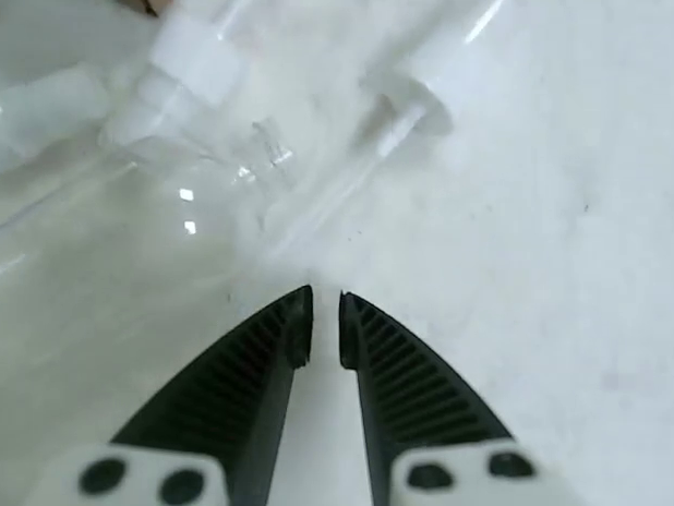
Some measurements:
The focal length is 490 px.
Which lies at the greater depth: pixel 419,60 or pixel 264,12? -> pixel 264,12
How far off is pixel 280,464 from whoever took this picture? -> 14.5 centimeters
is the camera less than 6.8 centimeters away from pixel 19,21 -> no
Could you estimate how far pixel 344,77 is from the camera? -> 15.9 centimeters
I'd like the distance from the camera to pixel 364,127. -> 15.7 centimeters
